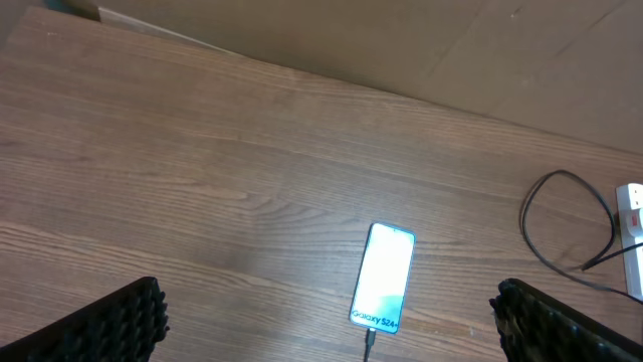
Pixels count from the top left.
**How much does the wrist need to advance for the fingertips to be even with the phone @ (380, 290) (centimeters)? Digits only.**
30.8

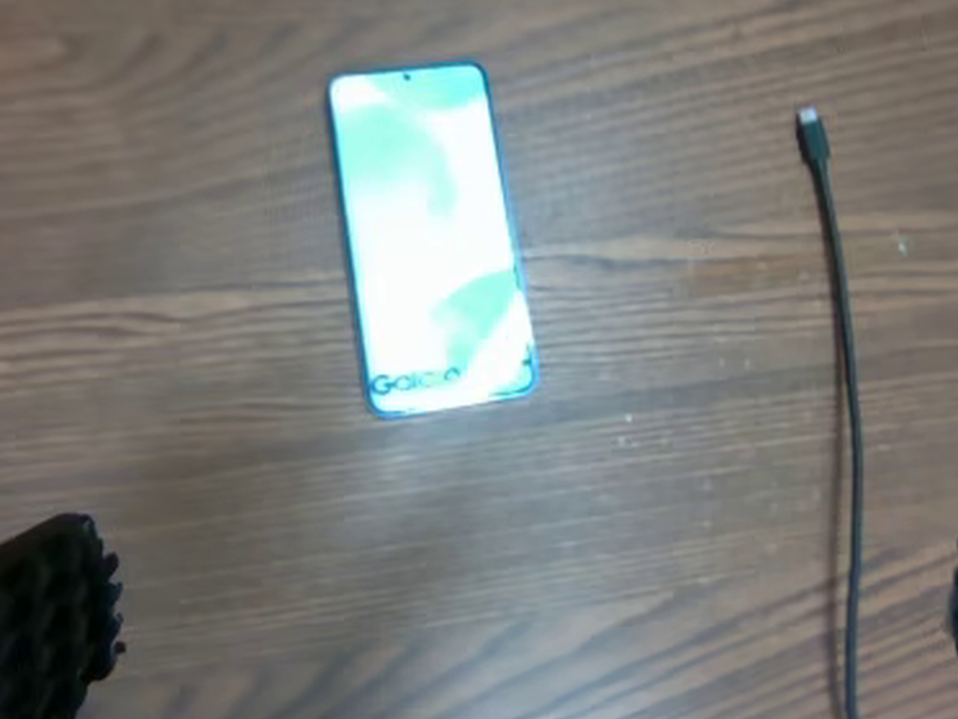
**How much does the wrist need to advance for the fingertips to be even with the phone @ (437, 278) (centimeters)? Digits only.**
26.4

